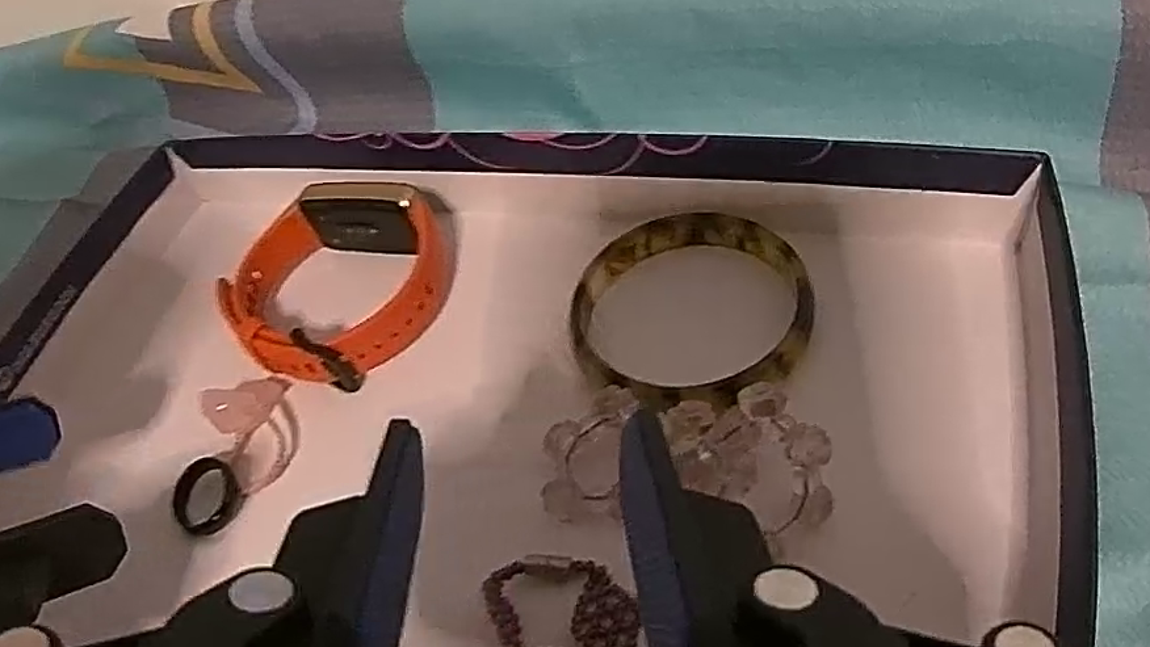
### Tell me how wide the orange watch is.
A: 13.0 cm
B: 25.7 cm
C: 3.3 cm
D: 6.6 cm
D: 6.6 cm

